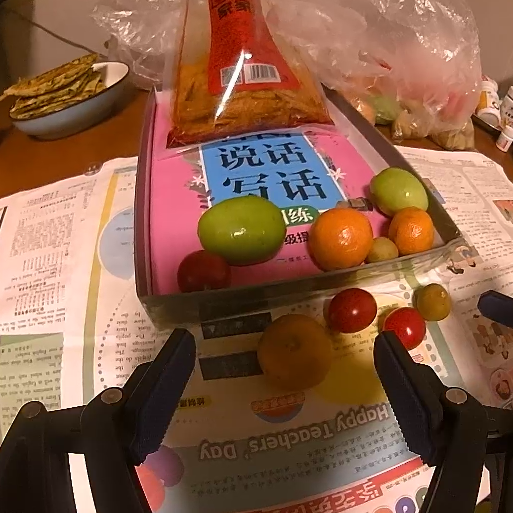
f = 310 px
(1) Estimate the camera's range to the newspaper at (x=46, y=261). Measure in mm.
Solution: ~185 mm.
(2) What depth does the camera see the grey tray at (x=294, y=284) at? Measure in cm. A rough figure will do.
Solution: ~17 cm.
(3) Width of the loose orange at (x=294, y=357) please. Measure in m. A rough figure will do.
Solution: ~0.04 m.
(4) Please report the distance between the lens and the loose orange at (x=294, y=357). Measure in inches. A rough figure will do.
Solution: ~6 in.
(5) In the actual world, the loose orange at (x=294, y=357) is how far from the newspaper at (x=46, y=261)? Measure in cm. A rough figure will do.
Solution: ~20 cm.
